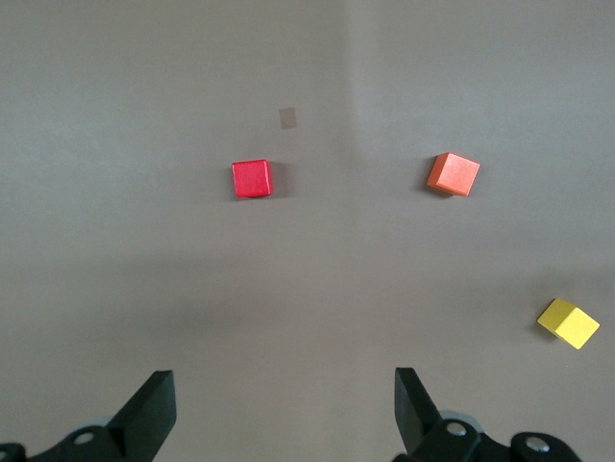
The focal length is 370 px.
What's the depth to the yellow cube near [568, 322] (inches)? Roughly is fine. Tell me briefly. The depth of the yellow cube near [568, 322] is 22 in.
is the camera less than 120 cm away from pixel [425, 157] Yep.
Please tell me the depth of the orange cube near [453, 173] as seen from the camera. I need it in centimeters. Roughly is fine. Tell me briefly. From the lens, the orange cube near [453, 173] is about 53 cm away.
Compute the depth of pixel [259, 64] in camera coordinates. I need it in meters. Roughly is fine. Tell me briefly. The distance from the camera to pixel [259, 64] is 0.55 m.
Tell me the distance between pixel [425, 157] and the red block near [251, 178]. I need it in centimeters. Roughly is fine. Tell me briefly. The real-world distance between pixel [425, 157] and the red block near [251, 178] is approximately 27 cm.
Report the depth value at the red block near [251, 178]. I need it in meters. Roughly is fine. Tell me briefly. From the viewpoint of this photo, the red block near [251, 178] is 0.53 m away.
